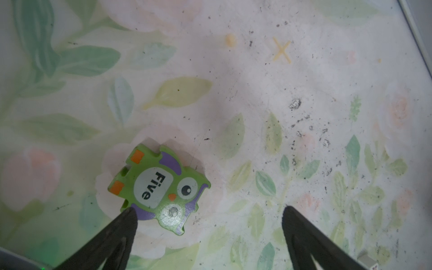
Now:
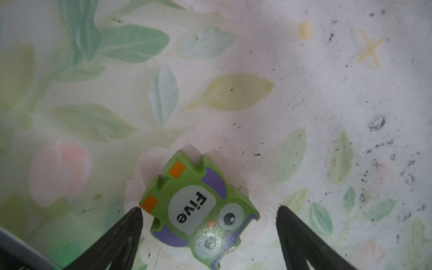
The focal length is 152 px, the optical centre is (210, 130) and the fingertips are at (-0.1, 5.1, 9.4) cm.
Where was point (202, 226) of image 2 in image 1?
[164, 199]
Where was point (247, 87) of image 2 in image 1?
[191, 87]
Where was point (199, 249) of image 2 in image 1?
[165, 219]
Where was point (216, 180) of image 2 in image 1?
[171, 161]
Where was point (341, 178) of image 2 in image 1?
[276, 149]
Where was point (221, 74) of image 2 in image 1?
[168, 79]
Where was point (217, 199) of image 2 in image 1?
[173, 176]
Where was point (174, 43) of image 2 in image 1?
[124, 57]
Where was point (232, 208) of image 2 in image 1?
[187, 181]
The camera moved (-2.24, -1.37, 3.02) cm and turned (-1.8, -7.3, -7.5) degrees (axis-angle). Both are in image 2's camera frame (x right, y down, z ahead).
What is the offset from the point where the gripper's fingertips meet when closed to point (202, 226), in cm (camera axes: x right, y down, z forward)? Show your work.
In image 1: (164, 199)
Lens distortion: small
Corrected for the turn = (164, 199) rotated by (1.8, 7.3, 7.5) degrees = (177, 186)
Parallax in y = 186 - 226 = -40 px
Pixels from centre = 186 - 130 = 56 px
Depth = (focal length · move down - pixels from centre · move ahead) / parallax = (152 · (-1.37) - 56 · 3.02) / (-40) = (-208.24 - 169.12) / (-40) = -377.36 / (-40) = 9.4 cm
Right of the camera ≈ -0.5 cm
Down from the camera ≈ 5.6 cm
Offset = (right, down, depth) - fingertips = (-0.5, 5.6, 9.4) - (-0.1, 5.1, 9.4) = (-0.4, 0.5, 0.0) cm
Would closing now pinch that exact spot? yes
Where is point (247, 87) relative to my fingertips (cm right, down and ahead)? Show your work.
In image 1: (191, 87)
Lens distortion: small
Corrected for the turn = (191, 87) rotated by (1.8, 7.3, 7.5) degrees = (216, 81)
Parallax in x = 216 - 247 = -31 px
Pixels from centre = 216 - 210 = 6 px
Depth = (focal length · move right - pixels from centre · move ahead) / parallax = (152 · (-2.24) - 6 · 3.02) / (-31) = (-340.48 - 18.12) / (-31) = -358.6 / (-31) = 11.6 cm
Right of the camera ≈ 2.8 cm
Down from the camera ≈ -3.0 cm
Offset = (right, down, depth) - fingertips = (2.8, -3.0, 11.6) - (-0.1, 5.1, 9.4) = (2.9, -8.1, 2.2) cm
Would closing now pinch that exact spot? no
